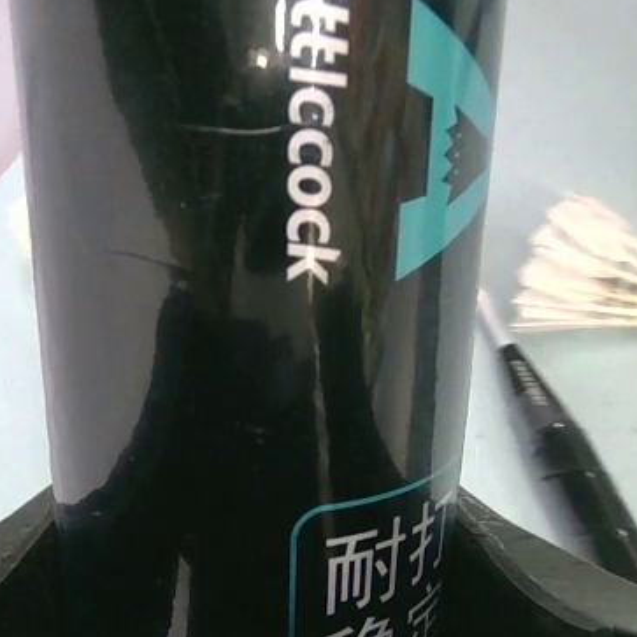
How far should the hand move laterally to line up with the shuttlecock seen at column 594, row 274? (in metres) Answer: Right 0.136 metres
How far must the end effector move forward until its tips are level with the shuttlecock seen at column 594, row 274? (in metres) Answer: 0.138 metres
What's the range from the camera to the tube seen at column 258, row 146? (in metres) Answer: 0.072 metres
